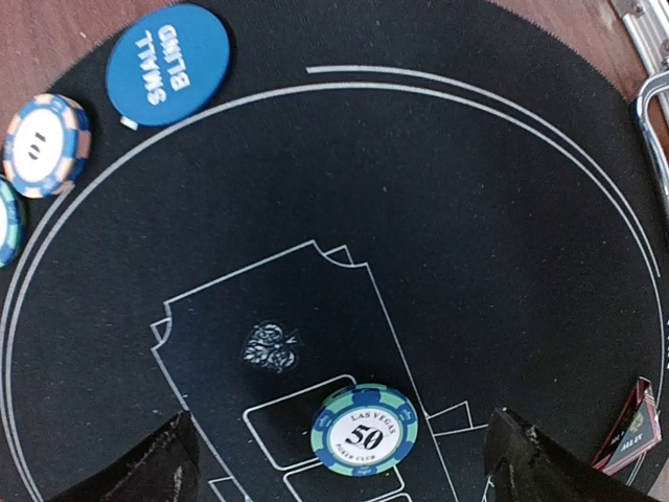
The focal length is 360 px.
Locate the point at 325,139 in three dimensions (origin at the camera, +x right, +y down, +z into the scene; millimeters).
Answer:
(-5, -37, 116)

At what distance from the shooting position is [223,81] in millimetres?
110

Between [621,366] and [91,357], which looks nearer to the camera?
[91,357]

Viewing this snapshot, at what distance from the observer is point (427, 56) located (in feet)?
0.383

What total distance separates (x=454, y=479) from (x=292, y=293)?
117mm

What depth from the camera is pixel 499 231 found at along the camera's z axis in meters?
0.125

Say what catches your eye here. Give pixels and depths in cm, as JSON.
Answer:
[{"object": "black mat", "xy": [502, 208], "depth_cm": 12.5}, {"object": "blue-and-peach chip", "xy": [45, 145], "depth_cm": 9.6}, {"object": "blue small-blind button", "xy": [167, 65], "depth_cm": 10.5}]

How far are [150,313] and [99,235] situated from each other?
0.035 metres

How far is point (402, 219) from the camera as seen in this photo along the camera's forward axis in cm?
12.1

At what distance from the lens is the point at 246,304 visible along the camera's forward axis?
0.391 feet

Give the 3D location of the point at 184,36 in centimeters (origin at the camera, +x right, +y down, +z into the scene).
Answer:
(-5.6, -7.7, 10.4)

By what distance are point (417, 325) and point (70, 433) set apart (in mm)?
165

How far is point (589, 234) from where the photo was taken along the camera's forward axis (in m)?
0.130

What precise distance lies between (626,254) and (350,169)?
140 mm

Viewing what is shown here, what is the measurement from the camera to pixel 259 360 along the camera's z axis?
0.121 meters

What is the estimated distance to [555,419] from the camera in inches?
5.43
